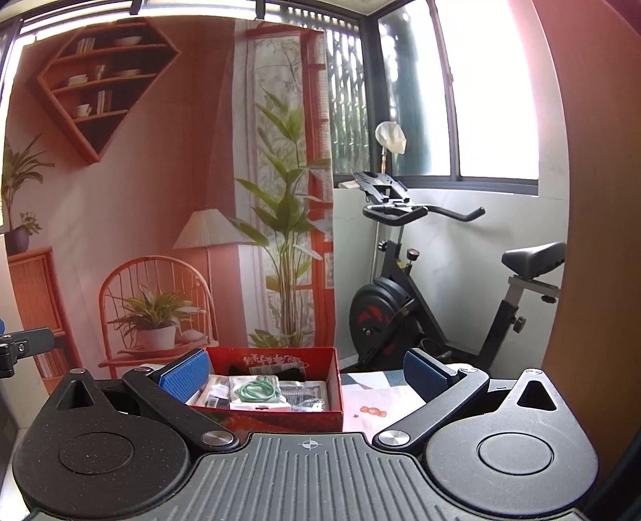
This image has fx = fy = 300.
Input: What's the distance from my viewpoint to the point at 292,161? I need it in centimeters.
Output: 103.8 cm
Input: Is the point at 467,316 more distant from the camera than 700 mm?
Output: Yes
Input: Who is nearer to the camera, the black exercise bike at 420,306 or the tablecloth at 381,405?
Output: The tablecloth
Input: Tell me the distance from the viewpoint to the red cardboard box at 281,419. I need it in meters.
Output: 0.456 m
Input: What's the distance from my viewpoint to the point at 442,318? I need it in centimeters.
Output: 138.8 cm
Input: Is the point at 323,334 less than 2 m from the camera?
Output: Yes
